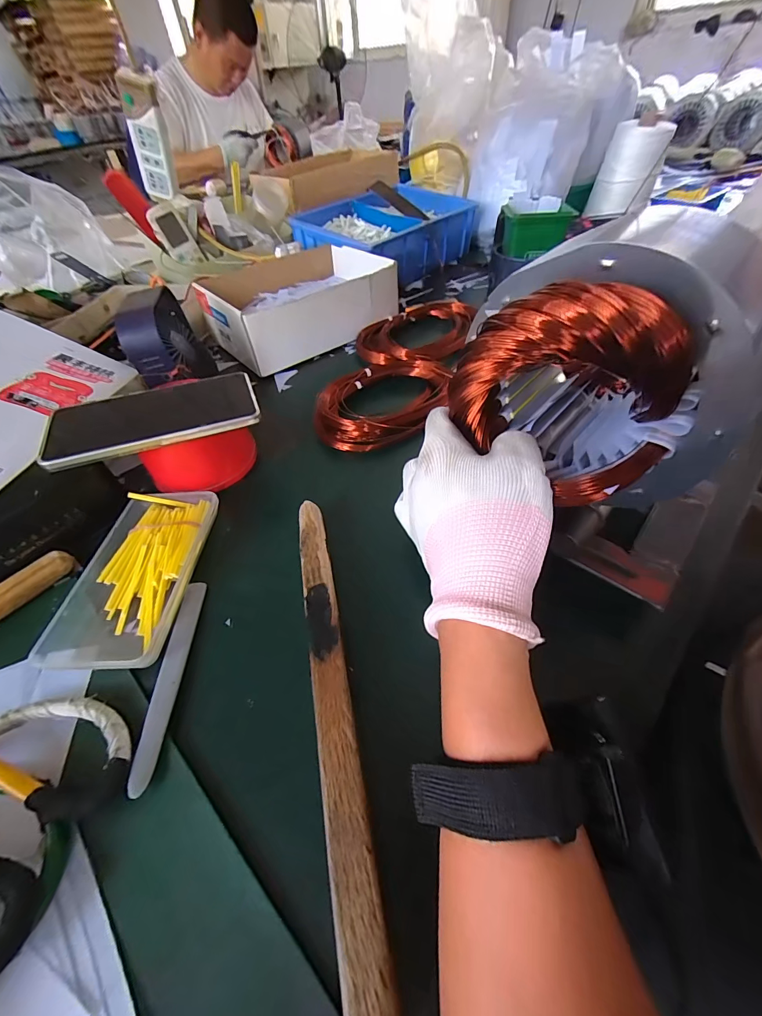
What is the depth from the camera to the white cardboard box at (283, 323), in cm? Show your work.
Opposite edges: (206, 323), (397, 269)
Real span parallel to the image plane ≈ 28.9 cm
Span in pixels = √((397 − 206)² + (323 − 269)²) = 198 px
Focal length ≈ 380 px
Depth = focal length × real span / span in pixels = 380 × 28.9 / 198 = 55.5 cm
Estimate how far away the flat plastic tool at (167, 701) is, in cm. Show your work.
Opposite edges: (197, 582), (133, 799)
Real span parallel to the image plane ≈ 14.7 cm
Span in pixels = √((197 − 133)² + (799 − 582)²) = 226 px
Depth = focal length × real span / span in pixels = 380 × 14.7 / 226 = 24.7 cm
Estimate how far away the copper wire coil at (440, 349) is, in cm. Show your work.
Opposite edges: (359, 334), (469, 329)
Real span parallel to the image plane ≈ 15.3 cm
Span in pixels = √((469 − 359)² + (334 − 329)²) = 110 px
Depth = focal length × real span / span in pixels = 380 × 15.3 / 110 = 52.9 cm
